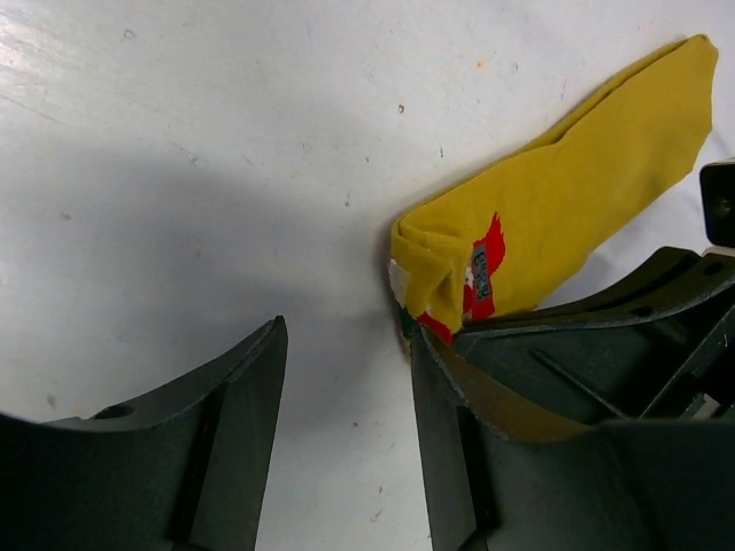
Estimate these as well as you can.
Operator: Tell me which of the surface at (318, 502) and the surface at (310, 31) sits nearer to the lens.
Robot: The surface at (310, 31).
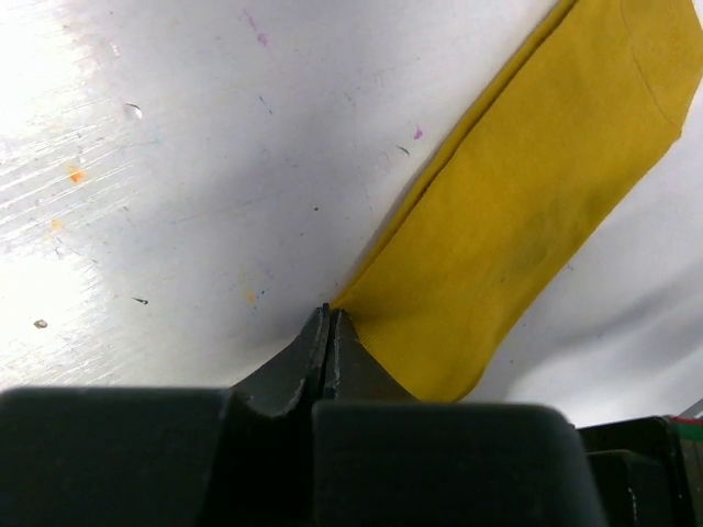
Operator: Tell me which of the surface at (166, 64) and the surface at (620, 291) sits nearer to the lens.
Robot: The surface at (166, 64).
